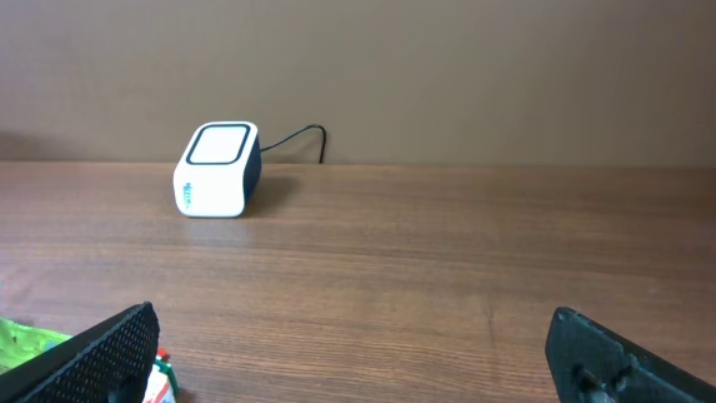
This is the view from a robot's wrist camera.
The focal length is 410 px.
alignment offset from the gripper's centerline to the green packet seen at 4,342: 26.6 cm to the left; 17.0 cm down
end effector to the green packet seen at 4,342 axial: 15.2 cm
